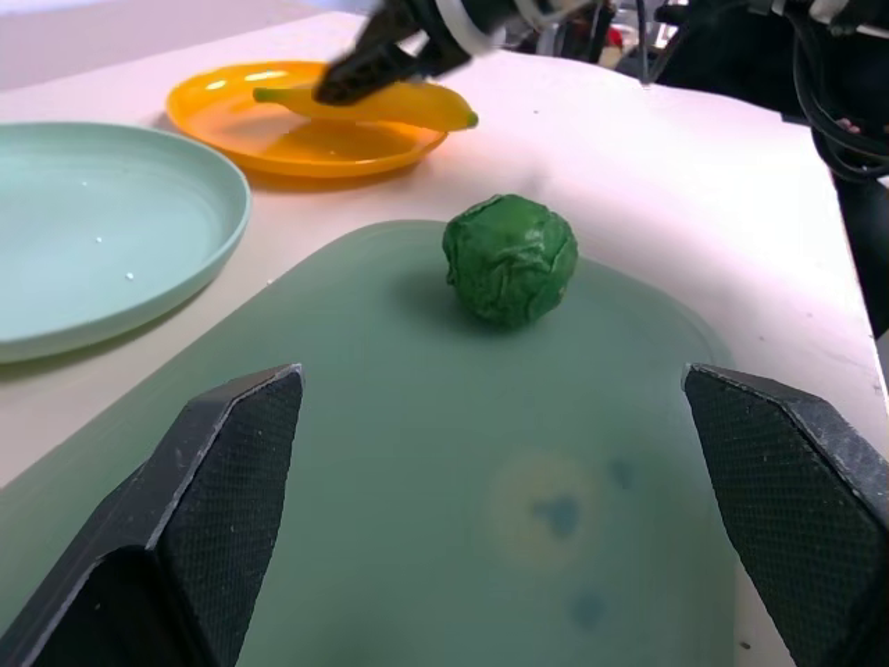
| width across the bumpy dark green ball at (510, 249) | 0.055 m |
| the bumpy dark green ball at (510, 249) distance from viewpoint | 0.223 m |
